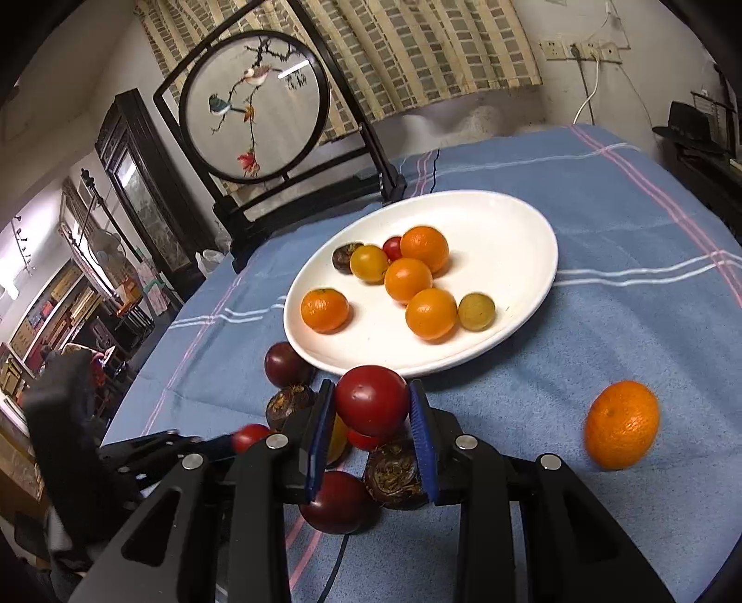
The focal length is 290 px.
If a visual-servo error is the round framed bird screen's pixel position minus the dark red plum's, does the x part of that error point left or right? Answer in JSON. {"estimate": "left"}
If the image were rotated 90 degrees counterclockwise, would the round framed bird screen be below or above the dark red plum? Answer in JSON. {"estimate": "below"}
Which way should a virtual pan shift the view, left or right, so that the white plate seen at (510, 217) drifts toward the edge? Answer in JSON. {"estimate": "left"}
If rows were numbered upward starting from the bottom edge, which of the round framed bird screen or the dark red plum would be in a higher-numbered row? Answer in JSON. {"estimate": "the round framed bird screen"}
